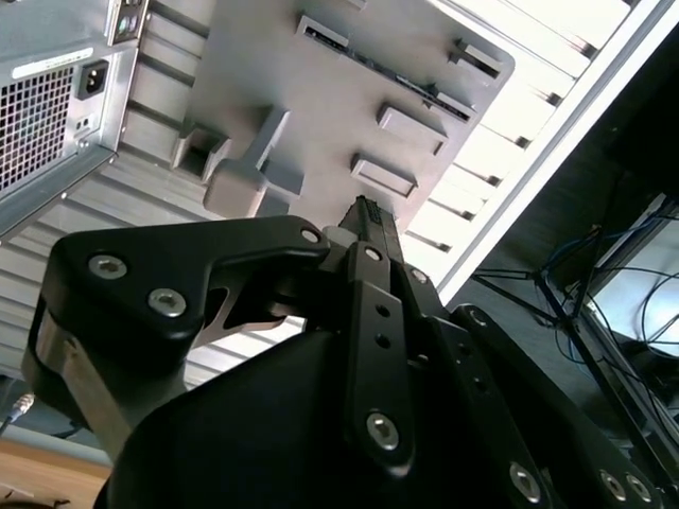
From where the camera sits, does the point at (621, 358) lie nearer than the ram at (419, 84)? no
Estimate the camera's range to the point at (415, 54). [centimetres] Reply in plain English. The point at (415, 54) appears at a camera distance of 31.5 centimetres.
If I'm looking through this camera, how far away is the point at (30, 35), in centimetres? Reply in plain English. The point at (30, 35) has a depth from the camera of 19.5 centimetres.
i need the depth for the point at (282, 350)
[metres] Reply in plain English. The z-distance from the camera to the point at (282, 350) is 0.082 metres.
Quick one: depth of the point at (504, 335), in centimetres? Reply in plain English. Along the camera's viewing axis, the point at (504, 335) is 11.8 centimetres out.
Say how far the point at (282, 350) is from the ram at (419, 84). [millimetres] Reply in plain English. The 3D distance between the point at (282, 350) and the ram at (419, 84) comes to 296 millimetres.
